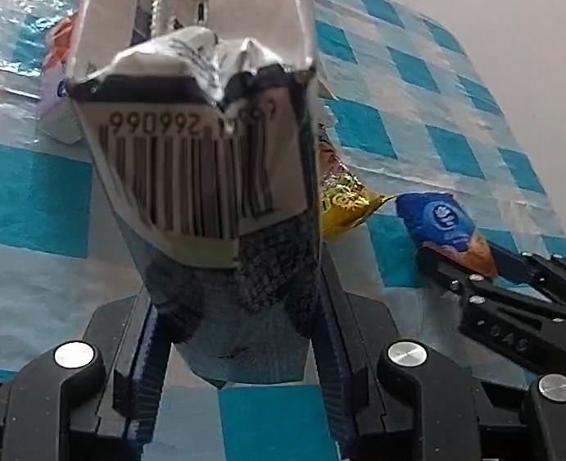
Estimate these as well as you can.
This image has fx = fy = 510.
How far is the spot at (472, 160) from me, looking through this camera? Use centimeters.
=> About 43.6 centimeters
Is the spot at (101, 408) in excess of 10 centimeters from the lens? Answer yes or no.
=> No
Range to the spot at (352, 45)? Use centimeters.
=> About 44.7 centimeters
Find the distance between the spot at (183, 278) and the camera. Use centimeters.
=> About 8.1 centimeters
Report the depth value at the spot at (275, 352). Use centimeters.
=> About 10.6 centimeters
